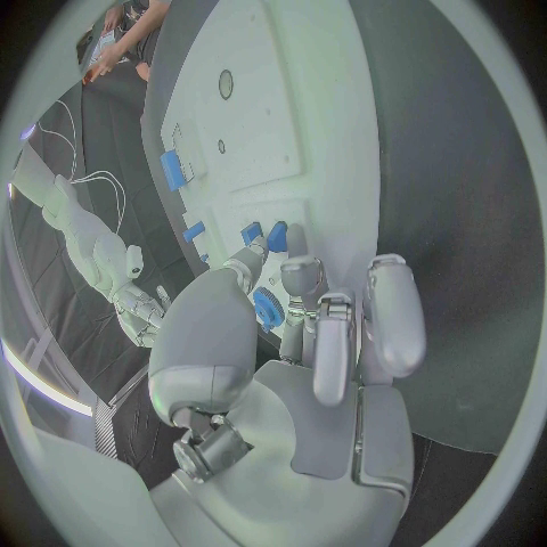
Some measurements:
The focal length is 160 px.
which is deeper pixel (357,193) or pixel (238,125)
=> pixel (238,125)
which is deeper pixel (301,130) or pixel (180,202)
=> pixel (180,202)
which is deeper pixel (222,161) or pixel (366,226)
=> pixel (222,161)
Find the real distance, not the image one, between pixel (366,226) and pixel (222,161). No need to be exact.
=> 16 centimetres
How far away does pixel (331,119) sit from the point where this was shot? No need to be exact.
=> 7 centimetres
